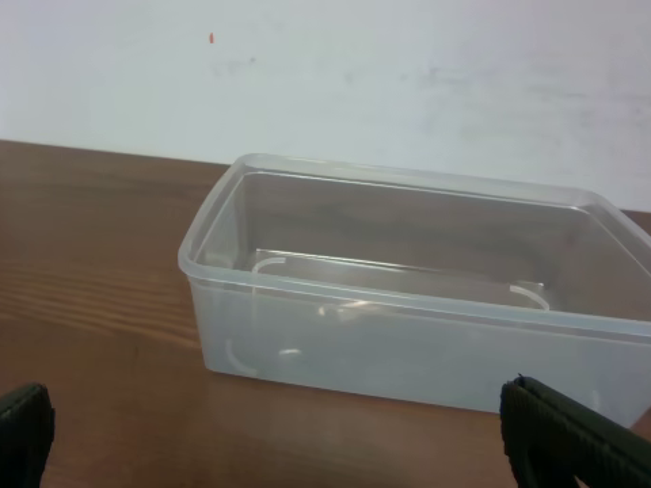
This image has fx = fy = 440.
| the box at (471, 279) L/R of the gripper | Right. |
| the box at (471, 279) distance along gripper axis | 300mm. |
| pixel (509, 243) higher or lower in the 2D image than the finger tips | Higher. |
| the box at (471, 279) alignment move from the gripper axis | Right by 175mm; down by 147mm. |
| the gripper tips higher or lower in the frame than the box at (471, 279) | Lower. |
